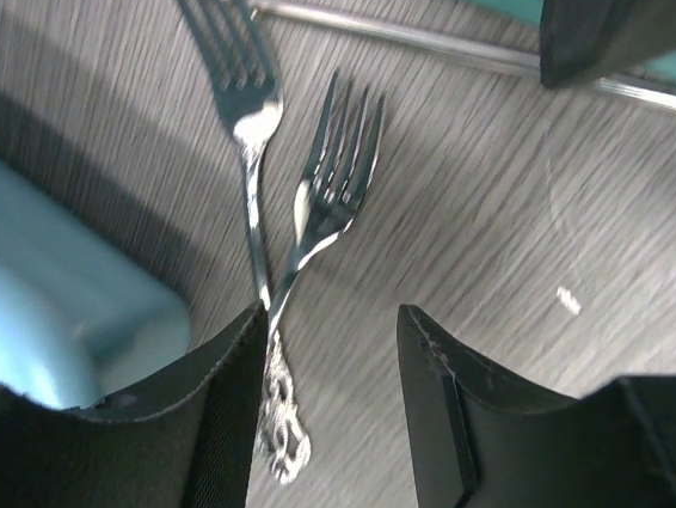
camera range to the spot at pixel (71, 188):
20.6cm
the spot at pixel (104, 350)/the spot at pixel (111, 292) farther from lens:
the spot at pixel (111, 292)
the spot at pixel (11, 335) depth value:
9.2cm
foreground pick, the spot at pixel (373, 85) vs the spot at pixel (5, 335):
the spot at pixel (5, 335)
the spot at pixel (490, 66) distance from lens:
12.5cm
